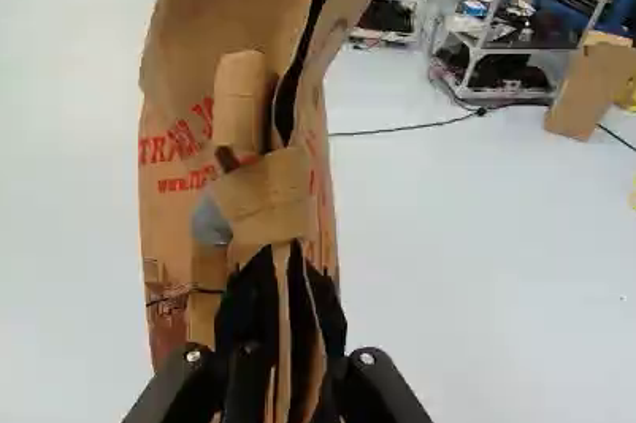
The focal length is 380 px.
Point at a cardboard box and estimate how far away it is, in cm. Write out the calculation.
Pixel: (605, 68)
Endpoints: (566, 73), (616, 98)
Size in pixels = sqrt((616 - 566)**2 + (98 - 73)**2) = 56 px
Real size ~ 25.1 cm
Distance from the camera = focal length * real size / size in pixels = 380 * 25.1 / 56 = 170.3 cm
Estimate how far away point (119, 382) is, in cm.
97.1
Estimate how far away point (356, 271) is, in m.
1.254
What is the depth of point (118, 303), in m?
1.139
